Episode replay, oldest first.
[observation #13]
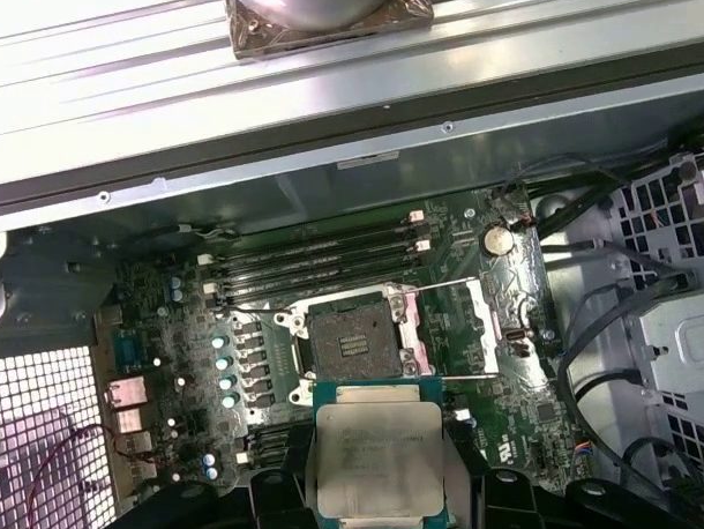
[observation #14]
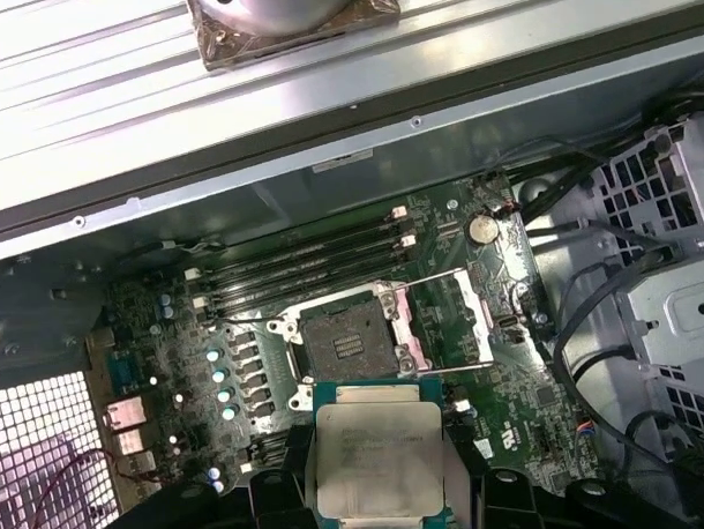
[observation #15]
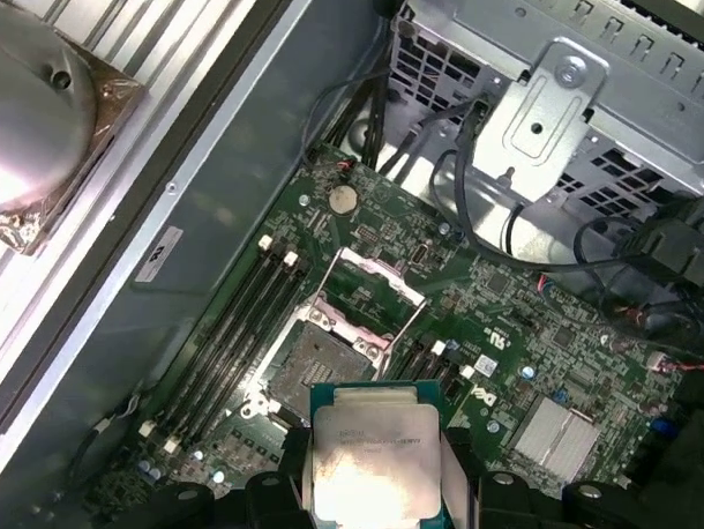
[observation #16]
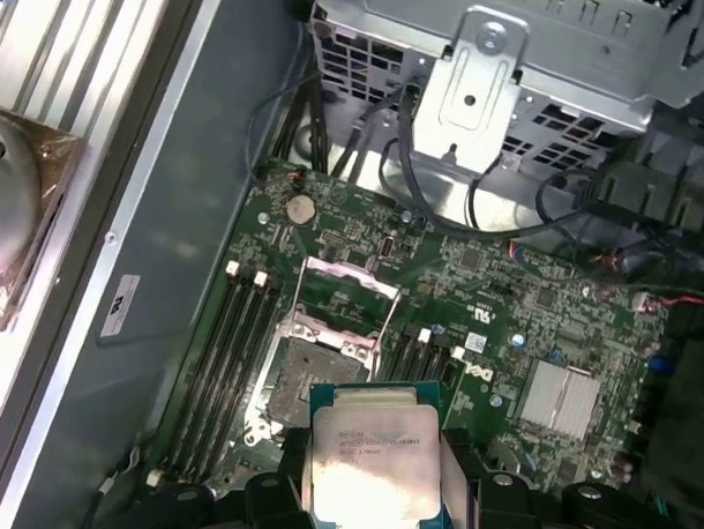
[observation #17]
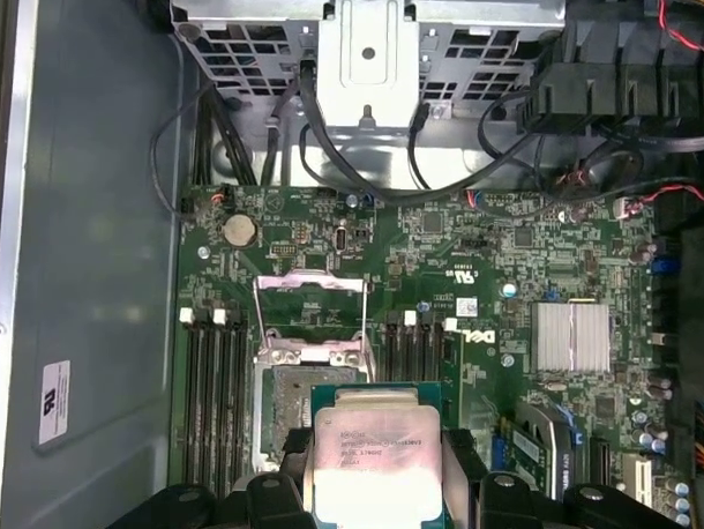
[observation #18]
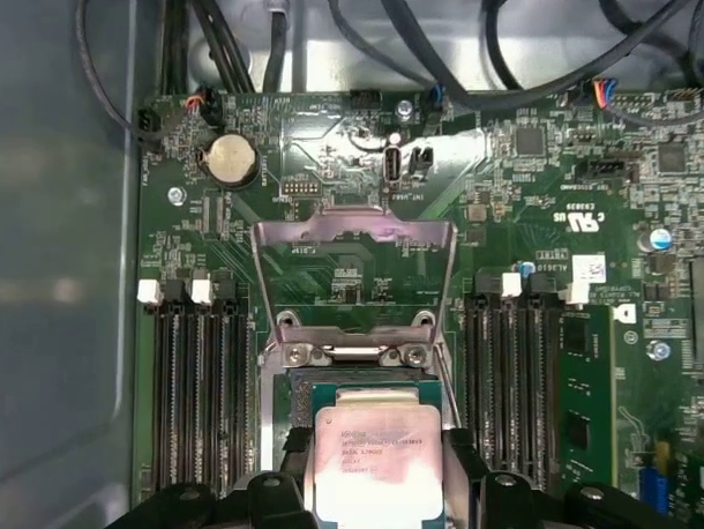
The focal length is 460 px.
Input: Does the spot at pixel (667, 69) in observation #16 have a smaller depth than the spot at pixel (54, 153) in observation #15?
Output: yes
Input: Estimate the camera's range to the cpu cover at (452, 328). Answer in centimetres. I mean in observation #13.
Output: 32.0
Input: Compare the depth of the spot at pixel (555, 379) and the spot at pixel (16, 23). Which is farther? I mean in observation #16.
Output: spot at pixel (16, 23)
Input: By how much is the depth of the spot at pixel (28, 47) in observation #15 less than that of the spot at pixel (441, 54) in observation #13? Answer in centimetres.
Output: 5.5
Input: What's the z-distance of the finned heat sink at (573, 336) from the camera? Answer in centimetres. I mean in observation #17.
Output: 27.7
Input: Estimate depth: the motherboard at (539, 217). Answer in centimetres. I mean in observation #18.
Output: 18.6
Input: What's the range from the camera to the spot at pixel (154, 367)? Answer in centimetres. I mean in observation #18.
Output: 18.2
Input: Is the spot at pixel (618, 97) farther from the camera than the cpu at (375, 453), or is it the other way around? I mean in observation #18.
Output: spot at pixel (618, 97)
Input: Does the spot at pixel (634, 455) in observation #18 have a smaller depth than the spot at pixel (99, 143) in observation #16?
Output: yes
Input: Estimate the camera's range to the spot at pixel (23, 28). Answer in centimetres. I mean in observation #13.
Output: 36.3
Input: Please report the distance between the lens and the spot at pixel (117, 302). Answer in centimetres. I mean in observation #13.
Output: 30.6
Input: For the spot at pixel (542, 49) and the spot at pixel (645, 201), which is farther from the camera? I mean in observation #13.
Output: spot at pixel (542, 49)
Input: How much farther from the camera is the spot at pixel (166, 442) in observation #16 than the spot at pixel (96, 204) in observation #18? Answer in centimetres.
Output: 14.6
